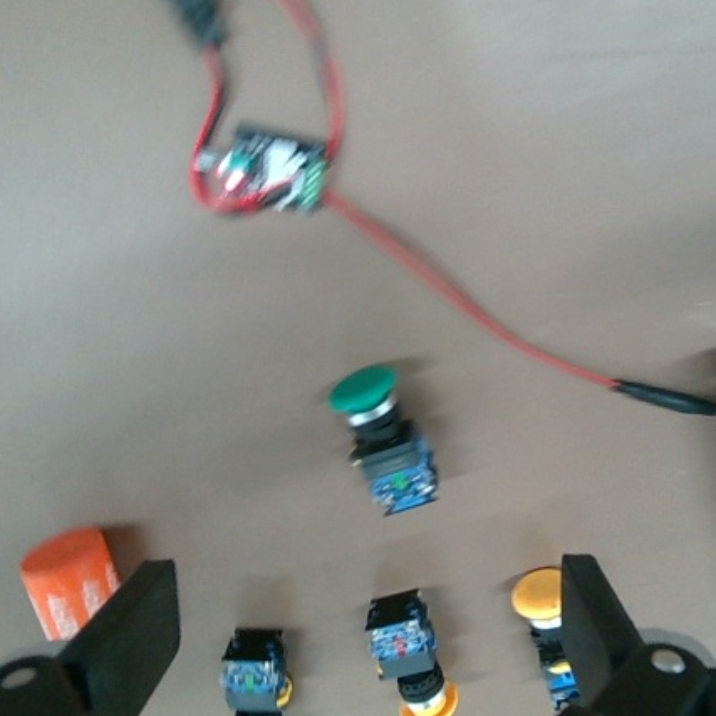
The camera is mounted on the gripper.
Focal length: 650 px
(1) Tell me whether the small circuit board at (264, 171) is left or right of the end effector. Return JSON.
Solution: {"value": "left"}
(2) Compute the up-down displacement of the orange cylinder at (72, 579) from the gripper's pointing axis in the gripper frame. I need it in m. Roughly is fine. Return JSON. Count down as positive.
Solution: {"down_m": 0.10}
(3) Distance between end-effector fingertips and the green button at (381, 440)? I need it in m. Roughly is fine. Return JSON.
Solution: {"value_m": 0.19}
(4) Please report the left/right offset of the orange cylinder at (72, 579) from the gripper. I need it in m. Roughly is fine. Return JSON. Positive means right.
Solution: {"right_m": -0.19}
(5) What's the distance from the claw tips to the yellow button at (539, 609)? I need it in m. Roughly is fine. Return JSON.
Solution: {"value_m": 0.25}
(6) Robot self-check: advance 0.13 m in gripper direction; still short of the small circuit board at (264, 171)? Return JSON.
Solution: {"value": true}
(7) From the fingertips, how far forward (along the gripper axis) is the orange cylinder at (72, 579)? I need it in m. Roughly is fine. Return JSON.
Solution: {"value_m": 0.20}
